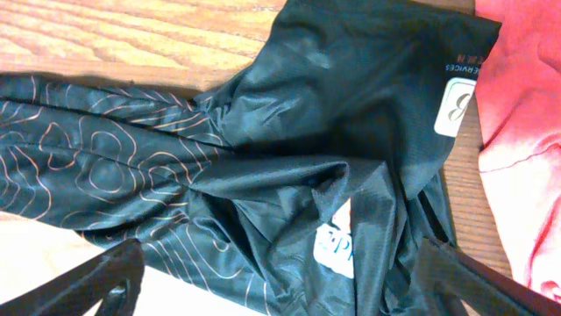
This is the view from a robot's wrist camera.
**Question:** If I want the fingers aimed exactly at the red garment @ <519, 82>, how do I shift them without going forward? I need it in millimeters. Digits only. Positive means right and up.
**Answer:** [163, 37]

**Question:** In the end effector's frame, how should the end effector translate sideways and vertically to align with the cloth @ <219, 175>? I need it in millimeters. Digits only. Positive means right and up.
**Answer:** [-48, -39]

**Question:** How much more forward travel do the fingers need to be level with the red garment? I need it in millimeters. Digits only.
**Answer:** 123

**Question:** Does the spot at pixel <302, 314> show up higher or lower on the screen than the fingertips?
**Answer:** lower

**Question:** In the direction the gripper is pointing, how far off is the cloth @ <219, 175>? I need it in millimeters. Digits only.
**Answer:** 133

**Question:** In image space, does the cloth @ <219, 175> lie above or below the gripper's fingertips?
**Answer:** above

